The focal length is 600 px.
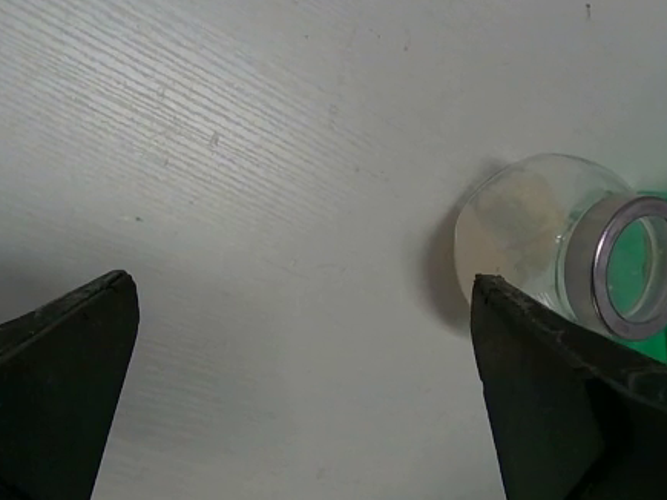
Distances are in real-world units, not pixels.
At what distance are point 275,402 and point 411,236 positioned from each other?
11.8 cm

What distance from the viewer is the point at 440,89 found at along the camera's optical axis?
1.113 ft

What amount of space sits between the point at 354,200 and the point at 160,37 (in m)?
0.13

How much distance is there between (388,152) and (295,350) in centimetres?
11.8

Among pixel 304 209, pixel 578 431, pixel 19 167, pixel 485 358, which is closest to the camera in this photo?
pixel 578 431

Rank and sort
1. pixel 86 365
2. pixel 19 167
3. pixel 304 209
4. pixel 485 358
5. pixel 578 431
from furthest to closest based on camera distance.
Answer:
pixel 304 209 → pixel 19 167 → pixel 485 358 → pixel 86 365 → pixel 578 431

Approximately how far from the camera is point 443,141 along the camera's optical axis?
0.34 metres

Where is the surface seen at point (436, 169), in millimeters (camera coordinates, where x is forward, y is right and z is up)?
(345, 59, 46)

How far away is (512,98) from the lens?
14.25 inches

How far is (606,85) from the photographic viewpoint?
1.291 ft

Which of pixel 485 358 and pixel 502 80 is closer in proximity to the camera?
pixel 485 358

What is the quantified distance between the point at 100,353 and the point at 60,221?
6.33 inches

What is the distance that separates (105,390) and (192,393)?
0.18m

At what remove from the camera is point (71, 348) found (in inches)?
4.34

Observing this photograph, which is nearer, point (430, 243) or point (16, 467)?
point (16, 467)

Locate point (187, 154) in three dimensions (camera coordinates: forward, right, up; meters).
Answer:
(0.283, -0.069, 0.046)

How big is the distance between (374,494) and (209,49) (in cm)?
26.2

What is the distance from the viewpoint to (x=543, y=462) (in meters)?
0.10

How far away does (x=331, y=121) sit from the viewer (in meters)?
0.31

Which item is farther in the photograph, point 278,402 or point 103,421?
point 278,402

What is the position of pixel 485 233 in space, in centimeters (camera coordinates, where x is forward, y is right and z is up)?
(31.7, 7.9, 0.9)

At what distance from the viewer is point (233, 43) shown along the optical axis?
0.28 m

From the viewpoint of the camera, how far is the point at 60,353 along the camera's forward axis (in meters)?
0.11
